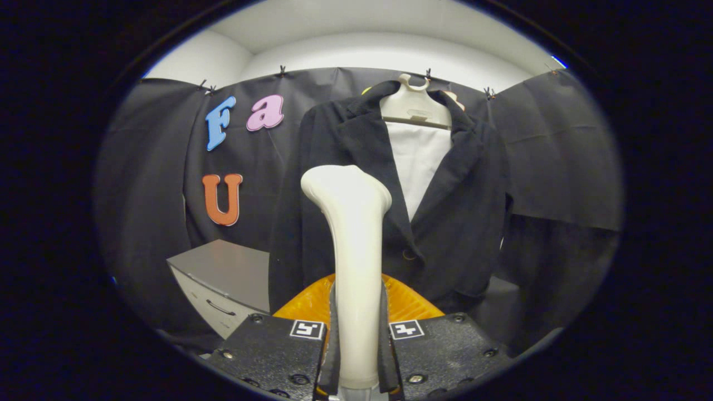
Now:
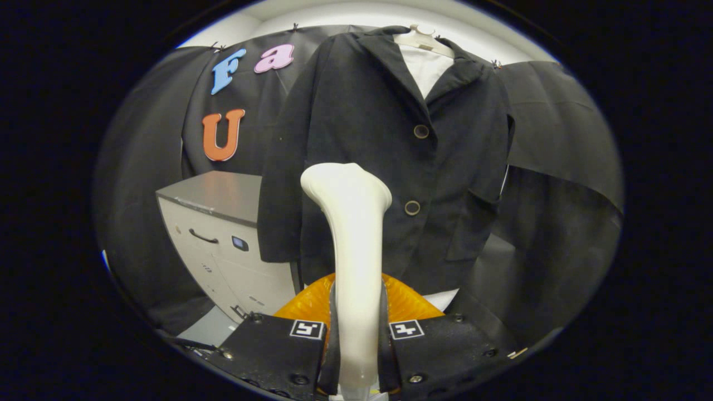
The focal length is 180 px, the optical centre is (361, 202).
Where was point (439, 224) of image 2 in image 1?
hidden
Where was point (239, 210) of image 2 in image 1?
[252, 299]
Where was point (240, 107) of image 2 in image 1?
[237, 171]
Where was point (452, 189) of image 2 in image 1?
[441, 294]
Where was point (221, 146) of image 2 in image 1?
[223, 210]
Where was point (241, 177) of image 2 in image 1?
[249, 252]
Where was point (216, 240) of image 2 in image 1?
[233, 313]
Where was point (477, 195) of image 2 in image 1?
[465, 294]
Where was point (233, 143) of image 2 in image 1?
[234, 209]
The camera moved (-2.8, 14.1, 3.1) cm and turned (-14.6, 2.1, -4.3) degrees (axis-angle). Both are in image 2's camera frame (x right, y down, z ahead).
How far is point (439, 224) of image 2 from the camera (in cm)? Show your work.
Match in image 1: hidden, so can't triangulate
Depth ≈ 26.6 cm
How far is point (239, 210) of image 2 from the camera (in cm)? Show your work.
Match in image 1: (252, 299)
Lens distortion: too large to triangulate
Depth ≈ 31.8 cm
